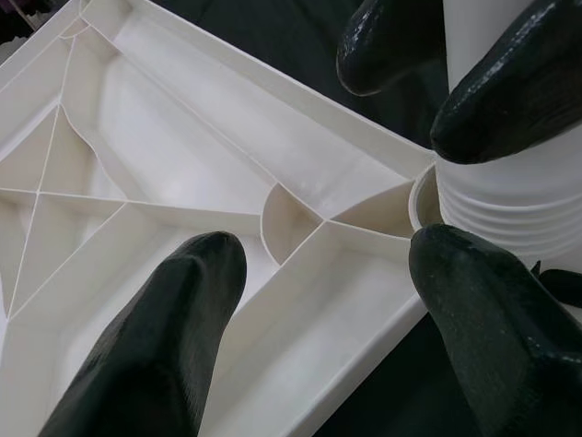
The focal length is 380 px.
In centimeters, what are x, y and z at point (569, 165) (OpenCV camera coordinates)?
(6.8, -1.3, 9.0)

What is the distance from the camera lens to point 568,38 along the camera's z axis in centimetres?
6.2

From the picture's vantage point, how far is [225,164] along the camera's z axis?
243 millimetres

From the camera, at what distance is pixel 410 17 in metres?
0.101

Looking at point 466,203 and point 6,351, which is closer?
point 466,203

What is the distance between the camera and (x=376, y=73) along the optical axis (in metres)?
0.108

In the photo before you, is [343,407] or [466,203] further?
[343,407]

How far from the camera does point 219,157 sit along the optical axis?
247 millimetres

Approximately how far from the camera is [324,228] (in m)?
0.170

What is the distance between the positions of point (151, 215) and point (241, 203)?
53mm

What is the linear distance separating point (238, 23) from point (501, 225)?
29.8 centimetres

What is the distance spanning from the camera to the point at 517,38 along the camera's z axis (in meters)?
0.067

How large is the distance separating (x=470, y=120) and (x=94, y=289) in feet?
0.719

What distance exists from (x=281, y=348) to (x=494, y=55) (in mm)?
147

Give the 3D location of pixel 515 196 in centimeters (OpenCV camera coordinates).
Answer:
(6.0, -0.6, 9.9)

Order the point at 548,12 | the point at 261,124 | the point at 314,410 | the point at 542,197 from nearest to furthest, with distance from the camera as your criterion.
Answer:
the point at 548,12 → the point at 542,197 → the point at 314,410 → the point at 261,124

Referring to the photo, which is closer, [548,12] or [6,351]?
[548,12]

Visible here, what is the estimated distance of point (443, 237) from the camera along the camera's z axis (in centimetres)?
8.7

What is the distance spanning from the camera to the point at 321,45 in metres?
0.274

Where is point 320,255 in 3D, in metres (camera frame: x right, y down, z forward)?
(0.014, 0.018, 0.177)

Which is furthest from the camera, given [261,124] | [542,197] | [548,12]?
[261,124]

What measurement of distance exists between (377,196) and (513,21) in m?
0.107

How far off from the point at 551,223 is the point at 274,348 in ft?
0.411
